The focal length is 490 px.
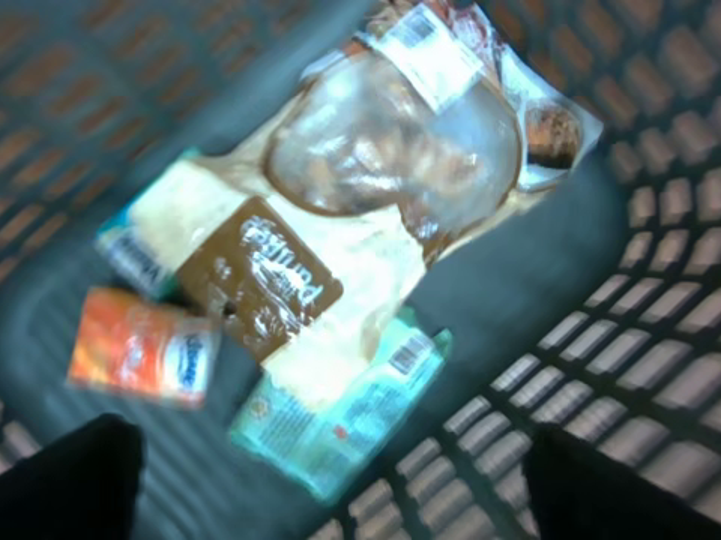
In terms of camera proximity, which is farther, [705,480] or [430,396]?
[430,396]

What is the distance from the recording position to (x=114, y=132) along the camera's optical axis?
0.231 m

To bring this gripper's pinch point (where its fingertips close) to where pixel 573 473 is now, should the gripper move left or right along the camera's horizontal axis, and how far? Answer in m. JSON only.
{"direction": "right", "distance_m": 0.042}

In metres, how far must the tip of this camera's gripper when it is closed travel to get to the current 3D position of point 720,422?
0.150

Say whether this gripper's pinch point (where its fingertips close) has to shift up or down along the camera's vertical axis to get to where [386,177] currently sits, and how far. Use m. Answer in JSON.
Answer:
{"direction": "up", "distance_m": 0.083}

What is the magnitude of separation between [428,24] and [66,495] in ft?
0.879

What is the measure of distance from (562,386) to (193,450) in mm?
214

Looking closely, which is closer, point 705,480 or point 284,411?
point 705,480

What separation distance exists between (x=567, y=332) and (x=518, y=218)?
7.4 centimetres

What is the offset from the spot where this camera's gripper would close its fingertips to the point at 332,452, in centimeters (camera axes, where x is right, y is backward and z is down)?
(-0.8, -17.3, 6.7)

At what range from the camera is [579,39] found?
0.247 m

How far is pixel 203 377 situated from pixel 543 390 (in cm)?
17.9

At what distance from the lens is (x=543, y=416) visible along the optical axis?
23.6cm

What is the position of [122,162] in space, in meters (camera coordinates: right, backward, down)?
(-0.129, -0.255, -0.058)

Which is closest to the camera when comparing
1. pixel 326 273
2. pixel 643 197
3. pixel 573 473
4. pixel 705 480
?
pixel 573 473

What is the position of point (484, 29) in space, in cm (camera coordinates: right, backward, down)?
(6.8, -27.3, -13.3)

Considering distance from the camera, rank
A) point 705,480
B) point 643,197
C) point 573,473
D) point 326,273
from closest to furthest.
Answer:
point 573,473, point 705,480, point 326,273, point 643,197

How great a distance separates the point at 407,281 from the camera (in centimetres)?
26.3

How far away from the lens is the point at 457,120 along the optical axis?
266 mm

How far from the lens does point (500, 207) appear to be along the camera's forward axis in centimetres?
28.4

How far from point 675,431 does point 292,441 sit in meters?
0.178

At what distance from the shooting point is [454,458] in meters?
0.255

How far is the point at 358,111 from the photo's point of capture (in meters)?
0.264

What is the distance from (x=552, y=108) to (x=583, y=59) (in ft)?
0.105

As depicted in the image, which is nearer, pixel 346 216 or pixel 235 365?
pixel 346 216

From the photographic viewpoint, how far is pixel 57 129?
20.1 cm

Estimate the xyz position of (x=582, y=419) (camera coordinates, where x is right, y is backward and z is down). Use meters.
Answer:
(0.096, -0.216, 0.065)
